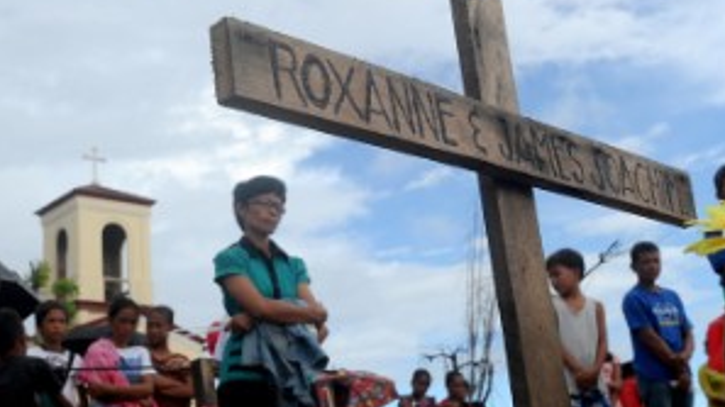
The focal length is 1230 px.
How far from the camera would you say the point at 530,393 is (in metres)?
2.76

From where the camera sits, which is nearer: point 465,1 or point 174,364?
point 465,1

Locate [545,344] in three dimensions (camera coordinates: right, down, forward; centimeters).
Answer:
(43, 33, 286)

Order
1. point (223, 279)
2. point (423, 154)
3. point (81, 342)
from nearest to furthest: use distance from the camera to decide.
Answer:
point (423, 154)
point (223, 279)
point (81, 342)

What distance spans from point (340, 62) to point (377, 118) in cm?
13

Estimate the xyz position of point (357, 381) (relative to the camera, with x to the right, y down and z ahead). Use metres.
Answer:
(-0.06, 1.99, 13.67)

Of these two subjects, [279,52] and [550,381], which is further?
[550,381]

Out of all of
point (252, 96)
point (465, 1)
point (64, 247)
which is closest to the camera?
point (252, 96)

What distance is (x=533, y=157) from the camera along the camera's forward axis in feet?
9.56

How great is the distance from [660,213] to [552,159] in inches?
19.0

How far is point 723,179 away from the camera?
6.04 m

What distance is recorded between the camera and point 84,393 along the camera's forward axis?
8.00 meters

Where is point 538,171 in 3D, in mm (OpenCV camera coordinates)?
(413, -74, 2905)

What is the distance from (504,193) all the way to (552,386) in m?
0.46

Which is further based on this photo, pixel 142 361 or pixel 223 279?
pixel 142 361

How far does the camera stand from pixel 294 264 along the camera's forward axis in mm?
5692

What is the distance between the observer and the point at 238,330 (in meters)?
5.38

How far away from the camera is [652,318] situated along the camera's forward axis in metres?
8.37

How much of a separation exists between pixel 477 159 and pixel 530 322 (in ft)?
1.35

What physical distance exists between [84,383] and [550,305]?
523cm

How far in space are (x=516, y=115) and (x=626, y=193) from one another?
1.48 feet

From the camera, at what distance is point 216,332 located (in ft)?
30.8

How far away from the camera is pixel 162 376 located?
309 inches
